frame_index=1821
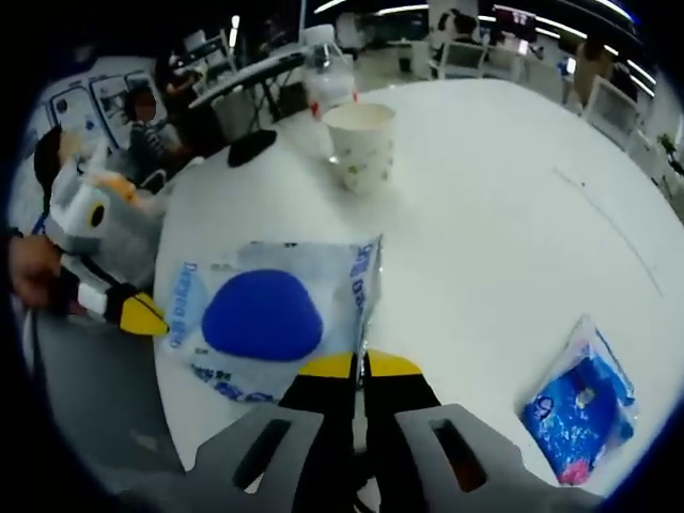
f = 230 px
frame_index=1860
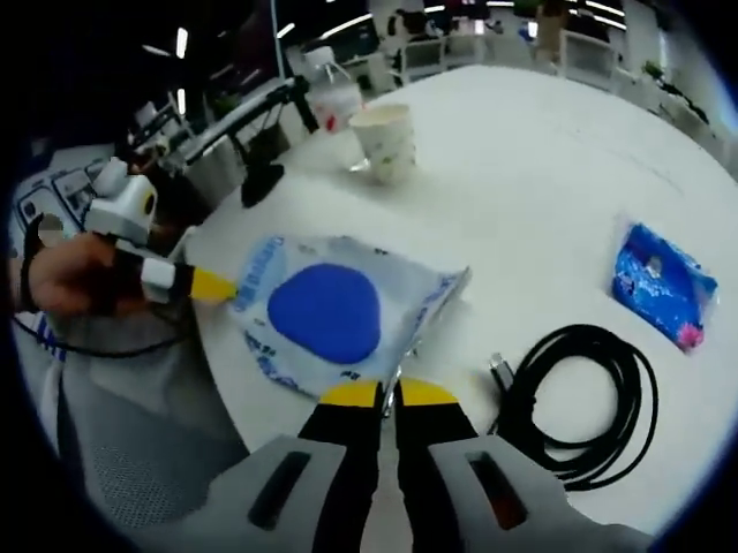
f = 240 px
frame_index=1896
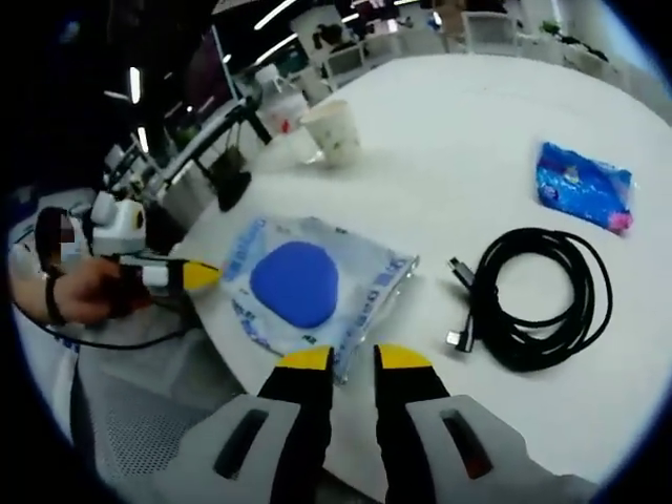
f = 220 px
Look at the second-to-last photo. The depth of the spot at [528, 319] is 5.6 inches.
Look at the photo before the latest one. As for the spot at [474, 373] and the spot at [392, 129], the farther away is the spot at [392, 129].
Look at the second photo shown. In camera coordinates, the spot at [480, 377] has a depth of 5.2 inches.
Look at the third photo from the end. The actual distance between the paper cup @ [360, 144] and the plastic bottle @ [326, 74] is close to 4.0 inches.
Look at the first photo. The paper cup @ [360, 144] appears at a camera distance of 7.0 inches.
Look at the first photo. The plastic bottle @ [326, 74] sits 7.2 inches from the camera.
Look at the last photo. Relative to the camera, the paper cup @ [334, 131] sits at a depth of 10.0 inches.
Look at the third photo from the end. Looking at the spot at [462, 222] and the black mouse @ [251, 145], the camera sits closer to the spot at [462, 222].
